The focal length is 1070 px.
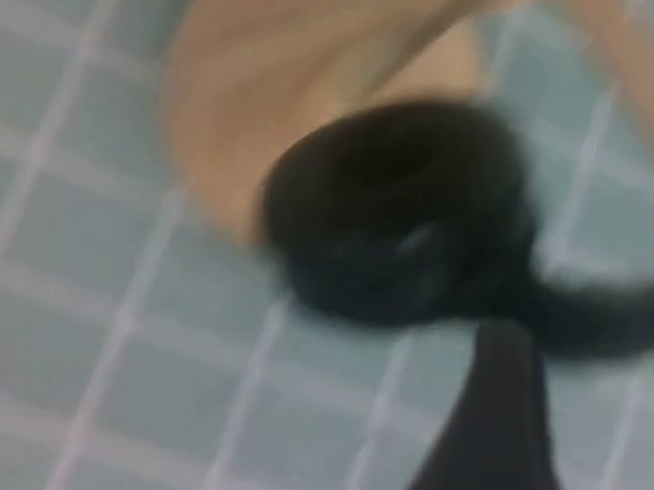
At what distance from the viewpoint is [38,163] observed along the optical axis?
1.169 feet

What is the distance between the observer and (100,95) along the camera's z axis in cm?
36.8

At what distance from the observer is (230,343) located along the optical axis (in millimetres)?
362

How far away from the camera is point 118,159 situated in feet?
1.196

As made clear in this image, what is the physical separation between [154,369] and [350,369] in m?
0.066

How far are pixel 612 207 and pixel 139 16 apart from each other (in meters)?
0.191

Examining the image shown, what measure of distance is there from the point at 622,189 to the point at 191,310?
0.576 feet

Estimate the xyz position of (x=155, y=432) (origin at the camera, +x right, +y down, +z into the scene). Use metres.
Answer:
(-0.054, 0.059, 0.350)

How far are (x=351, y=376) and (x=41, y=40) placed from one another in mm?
154

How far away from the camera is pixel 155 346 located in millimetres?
355

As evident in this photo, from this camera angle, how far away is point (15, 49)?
363mm

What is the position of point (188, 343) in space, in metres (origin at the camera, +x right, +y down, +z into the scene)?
(-0.045, 0.032, 0.358)

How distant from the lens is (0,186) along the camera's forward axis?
1.152 ft

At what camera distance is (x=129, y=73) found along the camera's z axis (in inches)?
14.66
